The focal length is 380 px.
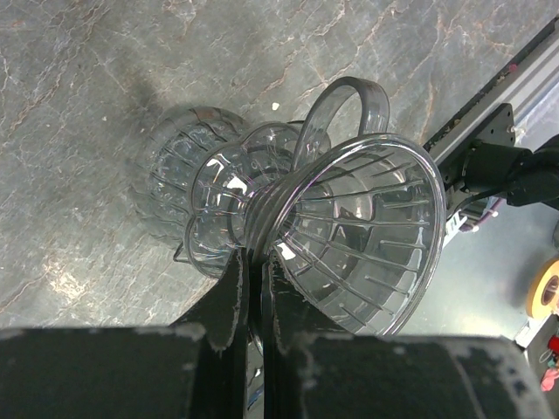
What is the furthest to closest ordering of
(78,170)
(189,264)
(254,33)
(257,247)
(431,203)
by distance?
(189,264), (254,33), (78,170), (431,203), (257,247)

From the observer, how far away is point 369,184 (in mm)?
175

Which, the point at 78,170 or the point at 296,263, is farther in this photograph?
the point at 78,170

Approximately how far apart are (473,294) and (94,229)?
0.579 metres

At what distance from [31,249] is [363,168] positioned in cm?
21.8

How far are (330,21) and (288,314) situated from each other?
0.309m

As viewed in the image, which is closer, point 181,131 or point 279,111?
point 181,131

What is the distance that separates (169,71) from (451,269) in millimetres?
473

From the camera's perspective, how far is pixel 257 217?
0.451 feet

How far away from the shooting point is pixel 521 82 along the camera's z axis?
529mm

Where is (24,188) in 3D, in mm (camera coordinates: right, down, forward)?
(-162, -14, 229)

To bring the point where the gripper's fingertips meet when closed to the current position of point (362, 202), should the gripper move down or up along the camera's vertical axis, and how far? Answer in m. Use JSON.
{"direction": "up", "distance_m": 0.022}

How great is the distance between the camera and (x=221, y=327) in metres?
0.075

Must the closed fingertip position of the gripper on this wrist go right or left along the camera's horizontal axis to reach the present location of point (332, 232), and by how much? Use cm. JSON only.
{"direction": "right", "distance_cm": 3.4}

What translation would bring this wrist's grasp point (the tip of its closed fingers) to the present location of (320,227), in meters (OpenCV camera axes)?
(0.028, -0.010, 0.035)

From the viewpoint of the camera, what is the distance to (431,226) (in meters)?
0.178

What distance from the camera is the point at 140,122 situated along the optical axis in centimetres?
25.9

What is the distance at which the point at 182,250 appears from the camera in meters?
0.304

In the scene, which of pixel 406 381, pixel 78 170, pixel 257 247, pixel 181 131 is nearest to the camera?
pixel 406 381

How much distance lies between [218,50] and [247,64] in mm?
26

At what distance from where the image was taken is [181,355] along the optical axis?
0.105 ft

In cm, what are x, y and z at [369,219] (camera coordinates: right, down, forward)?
(4.3, 0.5, 18.5)

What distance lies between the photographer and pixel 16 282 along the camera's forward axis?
0.240 metres

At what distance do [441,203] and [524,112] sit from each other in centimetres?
48.7

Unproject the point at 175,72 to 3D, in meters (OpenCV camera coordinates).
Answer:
(-0.074, -0.098, 0.264)

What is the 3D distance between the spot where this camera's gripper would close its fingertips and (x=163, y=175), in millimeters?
149
